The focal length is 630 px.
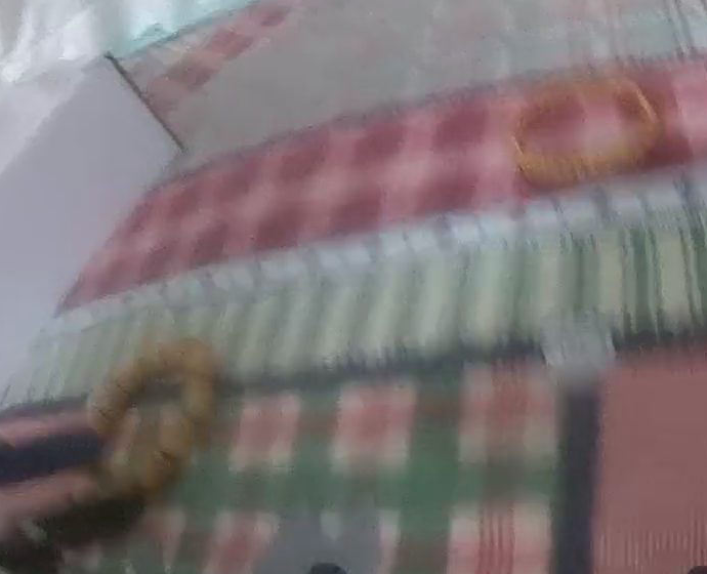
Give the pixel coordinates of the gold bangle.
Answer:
(586, 128)

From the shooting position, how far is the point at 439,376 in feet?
0.703

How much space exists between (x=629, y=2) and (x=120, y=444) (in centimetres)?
35.8

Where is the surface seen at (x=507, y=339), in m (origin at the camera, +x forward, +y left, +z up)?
(0.209, -0.052, -0.018)

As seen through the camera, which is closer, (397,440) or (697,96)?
(397,440)

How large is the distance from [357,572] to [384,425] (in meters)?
0.052

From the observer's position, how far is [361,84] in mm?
375

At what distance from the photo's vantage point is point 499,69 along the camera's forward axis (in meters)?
0.321

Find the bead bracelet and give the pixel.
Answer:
(156,415)

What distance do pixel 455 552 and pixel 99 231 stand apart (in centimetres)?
34.3

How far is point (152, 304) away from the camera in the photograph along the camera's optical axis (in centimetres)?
33.8

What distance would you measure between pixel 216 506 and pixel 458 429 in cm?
10.3

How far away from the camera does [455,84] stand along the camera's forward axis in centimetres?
32.9

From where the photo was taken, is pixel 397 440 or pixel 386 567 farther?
pixel 397 440

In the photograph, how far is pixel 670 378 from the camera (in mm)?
171

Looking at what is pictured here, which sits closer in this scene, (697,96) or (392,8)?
(697,96)

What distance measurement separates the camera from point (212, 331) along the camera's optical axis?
296mm

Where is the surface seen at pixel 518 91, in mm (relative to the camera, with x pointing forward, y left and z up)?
(299, -78, 100)

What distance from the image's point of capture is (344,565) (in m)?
0.189
